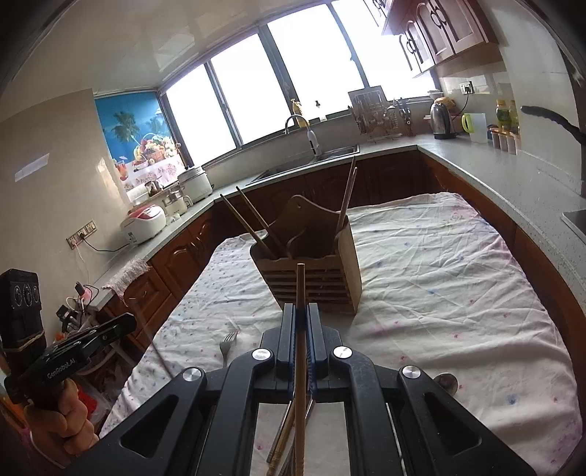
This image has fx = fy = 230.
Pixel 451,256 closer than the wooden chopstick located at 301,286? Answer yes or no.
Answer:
no
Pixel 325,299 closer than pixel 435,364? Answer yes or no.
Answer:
no
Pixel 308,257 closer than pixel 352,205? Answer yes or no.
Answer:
yes
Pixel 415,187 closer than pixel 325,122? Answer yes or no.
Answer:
yes
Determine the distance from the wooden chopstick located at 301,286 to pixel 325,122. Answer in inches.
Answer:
approximately 70.9in
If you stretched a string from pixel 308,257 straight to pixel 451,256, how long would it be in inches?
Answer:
approximately 10.9in
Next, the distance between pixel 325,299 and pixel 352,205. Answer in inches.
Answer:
approximately 43.6in
